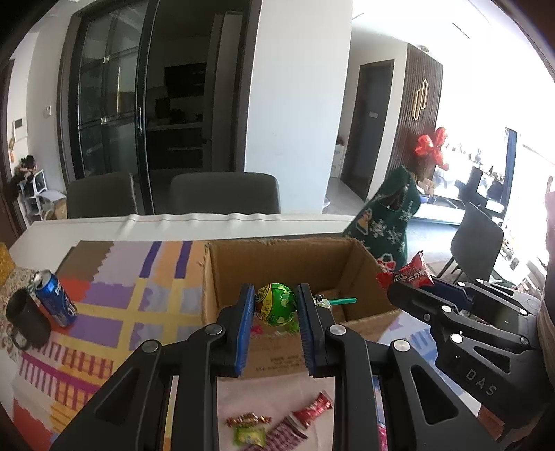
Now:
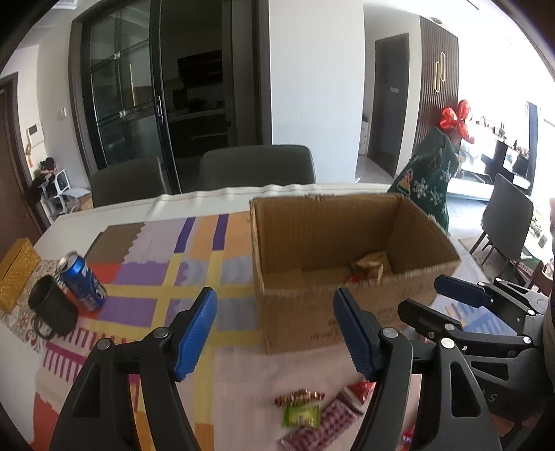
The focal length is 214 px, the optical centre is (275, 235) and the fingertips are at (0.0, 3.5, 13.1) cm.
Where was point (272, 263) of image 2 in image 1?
[227, 296]
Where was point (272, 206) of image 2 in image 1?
[226, 248]
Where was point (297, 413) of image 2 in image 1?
[245, 433]
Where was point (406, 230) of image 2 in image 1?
[356, 273]
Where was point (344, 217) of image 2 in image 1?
[295, 259]
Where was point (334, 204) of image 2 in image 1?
[285, 248]
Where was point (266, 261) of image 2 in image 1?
[222, 294]
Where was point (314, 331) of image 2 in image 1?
[259, 364]
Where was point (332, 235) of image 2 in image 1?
[283, 275]
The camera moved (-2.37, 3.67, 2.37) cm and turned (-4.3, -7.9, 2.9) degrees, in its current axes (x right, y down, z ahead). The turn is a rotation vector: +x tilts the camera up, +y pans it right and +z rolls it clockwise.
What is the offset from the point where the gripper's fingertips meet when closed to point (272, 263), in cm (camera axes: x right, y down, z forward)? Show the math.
In image 1: (227, 296)
Lens distortion: too large to triangulate
Estimated depth ≈ 34.3 cm
Right of the camera = (x - centre x) * depth / focal length = (272 - 275) * 34.3 / 214 = -0.5 cm
Down from the camera = (y - centre y) * depth / focal length = (263 - 235) * 34.3 / 214 = 4.5 cm
Offset = (right, down, depth) - fingertips = (-0.5, 4.5, 34.3) - (0.0, 3.5, 13.1) = (-0.5, 1.0, 21.2) cm
Between the fingers? no
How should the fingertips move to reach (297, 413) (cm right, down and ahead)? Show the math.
In image 1: (245, 433)
Lens distortion: too large to triangulate
Estimated depth ≈ 18.0 cm
Right of the camera ≈ 2.5 cm
Down from the camera ≈ 20.2 cm
Offset = (right, down, depth) - fingertips = (2.5, 20.2, 18.0) - (0.0, 3.5, 13.1) = (2.5, 16.7, 4.9) cm
Between the fingers? no
